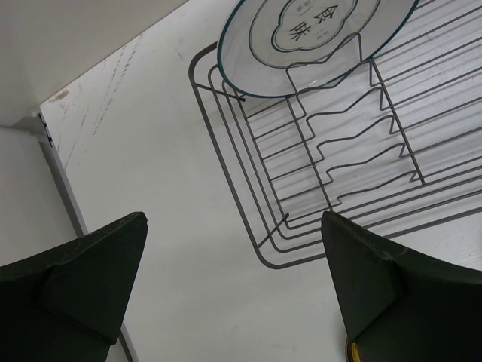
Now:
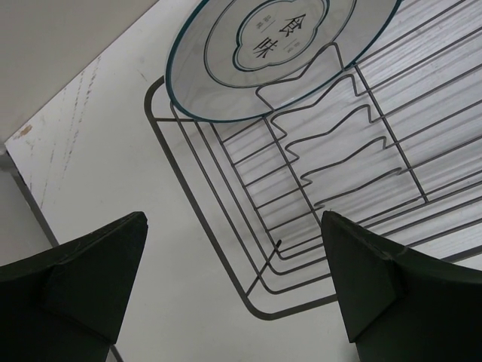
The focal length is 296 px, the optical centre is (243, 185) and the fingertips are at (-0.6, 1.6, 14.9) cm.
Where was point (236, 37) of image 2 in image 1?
[279, 16]
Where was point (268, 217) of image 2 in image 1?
[280, 190]
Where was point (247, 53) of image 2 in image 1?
[284, 34]
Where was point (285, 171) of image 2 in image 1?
[298, 150]
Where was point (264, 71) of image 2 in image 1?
[295, 54]
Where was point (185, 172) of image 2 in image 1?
[218, 139]
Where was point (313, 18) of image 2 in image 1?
[343, 10]
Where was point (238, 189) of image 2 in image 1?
[257, 161]
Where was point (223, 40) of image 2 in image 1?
[268, 17]
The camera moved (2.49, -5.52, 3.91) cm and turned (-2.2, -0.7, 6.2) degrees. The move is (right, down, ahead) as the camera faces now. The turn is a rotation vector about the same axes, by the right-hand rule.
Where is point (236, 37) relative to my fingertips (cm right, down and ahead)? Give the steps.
In image 1: (279, 16)
Lens distortion: small
Without the rotation = (279, 16) rotated by (2.2, 0.7, -6.2) degrees = (264, -3)
Shift in y = -3 - 37 = -40 px
Pixels from centre = -3 - 185 = -188 px
Depth = (focal length * move down - pixels from centre * move ahead) / shift = (296 * (-5.52) - (-188) * 3.91) / (-40) = (-1633.92 - (-735.08)) / (-40) = -898.84 / (-40) = 22.5 cm
Right of the camera = (x - centre x) * depth / focal length = (236 - 243) * 22.5 / 296 = -0.5 cm
Down from the camera = (y - centre y) * depth / focal length = (37 - 185) * 22.5 / 296 = -11.2 cm
From the fingertips = (right, down, depth) - fingertips = (-0.5, -11.2, 22.5) - (-0.6, 1.6, 14.9) = (0.1, -12.8, 7.6) cm
Would closing now pinch that exact spot? no
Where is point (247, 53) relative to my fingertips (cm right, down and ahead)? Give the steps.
In image 1: (284, 34)
Lens distortion: small
Without the rotation = (284, 34) rotated by (2.2, 0.7, -6.2) degrees = (271, 15)
Shift in y = 15 - 53 = -38 px
Pixels from centre = 15 - 185 = -170 px
Depth = (focal length * move down - pixels from centre * move ahead) / shift = (296 * (-5.52) - (-170) * 3.91) / (-38) = (-1633.92 - (-664.7)) / (-38) = -969.22 / (-38) = 25.5 cm
Right of the camera = (x - centre x) * depth / focal length = (247 - 243) * 25.5 / 296 = 0.3 cm
Down from the camera = (y - centre y) * depth / focal length = (53 - 185) * 25.5 / 296 = -11.4 cm
From the fingertips = (right, down, depth) - fingertips = (0.3, -11.4, 25.5) - (-0.6, 1.6, 14.9) = (0.9, -13.0, 10.6) cm
Would closing now pinch that exact spot? no
